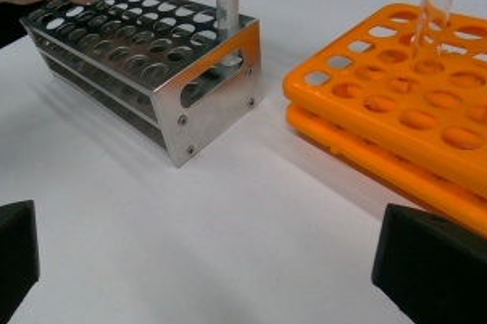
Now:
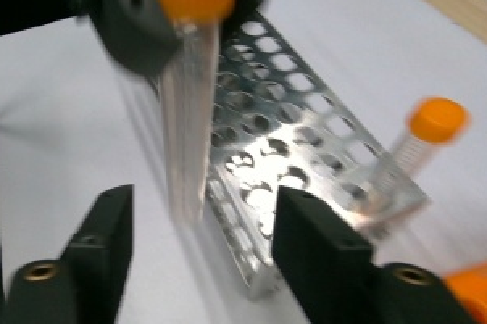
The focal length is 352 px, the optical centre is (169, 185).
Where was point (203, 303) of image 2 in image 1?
[142, 186]
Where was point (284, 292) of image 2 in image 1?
[203, 152]
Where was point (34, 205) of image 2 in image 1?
out of view
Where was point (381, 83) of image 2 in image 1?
hidden
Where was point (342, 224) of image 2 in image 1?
on the gripper
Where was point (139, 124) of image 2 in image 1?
[55, 102]
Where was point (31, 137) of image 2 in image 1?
out of view
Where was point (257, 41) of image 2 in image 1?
out of view
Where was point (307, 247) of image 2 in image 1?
on the gripper
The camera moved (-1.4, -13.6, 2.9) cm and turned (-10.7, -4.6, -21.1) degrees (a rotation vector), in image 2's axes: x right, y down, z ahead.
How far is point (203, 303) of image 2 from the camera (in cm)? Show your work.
Same point in image 1: (142, 186)
Lens distortion: small
Without the rotation = (142, 186) rotated by (10.7, 4.6, 21.1) degrees = (183, 116)
Shift in y = 116 - 303 = -187 px
Pixels from centre = 116 - 185 = -69 px
Depth = (focal length × move down - pixels from centre × move ahead) / shift = (352 × (-13.6) - (-69) × 2.9) / (-187) = (-4787.2 - (-200.1)) / (-187) = -4587.1 / (-187) = 24.5 cm
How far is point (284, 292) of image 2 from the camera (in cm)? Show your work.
Same point in image 1: (203, 152)
Lens distortion: small
Without the rotation = (203, 152) rotated by (10.7, 4.6, 21.1) degrees = (255, 105)
Shift in y = 105 - 292 = -187 px
Pixels from centre = 105 - 185 = -80 px
Depth = (focal length × move down - pixels from centre × move ahead) / shift = (352 × (-13.6) - (-80) × 2.9) / (-187) = (-4787.2 - (-232)) / (-187) = -4555.2 / (-187) = 24.4 cm
